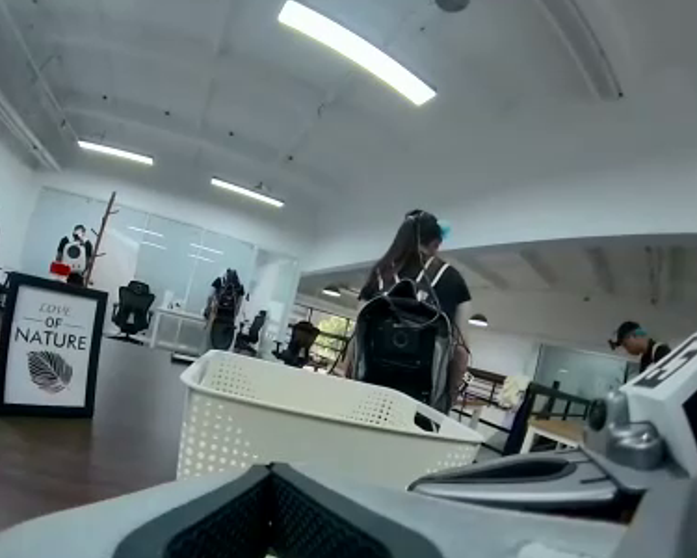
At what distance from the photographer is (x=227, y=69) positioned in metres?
2.850

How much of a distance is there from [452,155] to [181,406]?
3886 millimetres

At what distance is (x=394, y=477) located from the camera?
10.32 inches

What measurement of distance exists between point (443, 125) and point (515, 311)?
2.920 meters

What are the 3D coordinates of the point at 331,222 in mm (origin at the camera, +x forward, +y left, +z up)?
(5186, 285, 1033)

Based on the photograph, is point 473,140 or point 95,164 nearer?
point 473,140

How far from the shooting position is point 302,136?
3921 millimetres

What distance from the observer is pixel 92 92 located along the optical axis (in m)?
2.745

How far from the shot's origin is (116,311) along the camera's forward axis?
10.251 feet

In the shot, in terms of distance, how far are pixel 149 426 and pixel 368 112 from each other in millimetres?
3830

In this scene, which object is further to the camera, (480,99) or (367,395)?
(480,99)

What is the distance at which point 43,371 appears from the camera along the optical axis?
0.760ft

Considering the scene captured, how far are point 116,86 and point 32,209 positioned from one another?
8.492 ft

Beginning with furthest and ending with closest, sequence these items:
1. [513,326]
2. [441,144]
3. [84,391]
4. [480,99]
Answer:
[513,326], [441,144], [480,99], [84,391]

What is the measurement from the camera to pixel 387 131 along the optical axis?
3.610m

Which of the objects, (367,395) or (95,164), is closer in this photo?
(367,395)

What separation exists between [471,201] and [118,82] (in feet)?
15.637

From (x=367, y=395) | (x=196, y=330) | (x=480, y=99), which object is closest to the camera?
(x=367, y=395)

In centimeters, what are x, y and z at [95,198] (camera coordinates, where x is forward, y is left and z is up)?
(358.0, 415.8, 160.5)

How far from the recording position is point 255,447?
0.722ft

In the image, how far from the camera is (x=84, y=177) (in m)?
3.500

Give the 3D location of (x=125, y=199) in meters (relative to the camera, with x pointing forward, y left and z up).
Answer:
(3.899, 3.732, 1.550)

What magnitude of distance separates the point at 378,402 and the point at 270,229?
5.099 m
